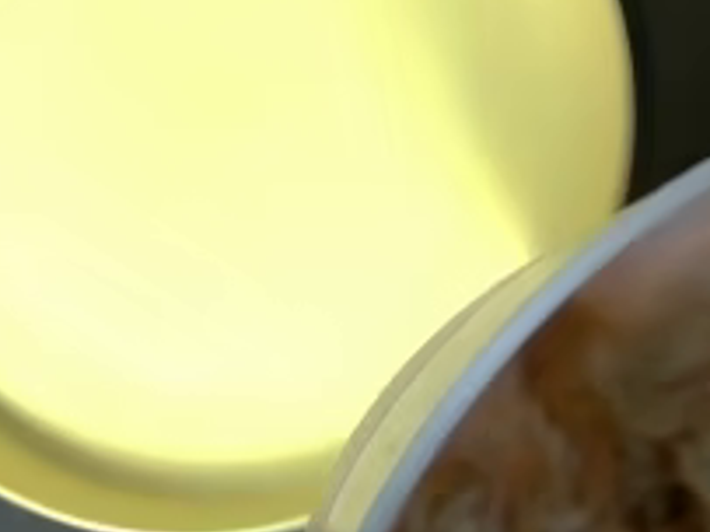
Let me check the distance from the surface at (435, 138) to the surface at (5, 519). Measure in m.
Answer: 0.131 m
Please estimate how far the surface at (659, 96) lies from the surface at (445, 246). Measure in m.
Answer: 0.059 m
How far does the surface at (435, 138) lie from the point of view of this shot? Measure in m.
Answer: 0.260 m
Find out if the surface at (201, 358) is farther than 0.1 m from the camera
Answer: Yes
need distance the surface at (575, 232) to the surface at (201, 358)
Measure in m.
Answer: 0.087 m
Camera distance of the surface at (659, 96)? Measure in m.
Answer: 0.263 m
What's the camera's distance to the surface at (445, 246)? Measure in m.
Answer: 0.256 m
I want to know how far the surface at (5, 519) is from the camera. Measure in m.
Answer: 0.254 m
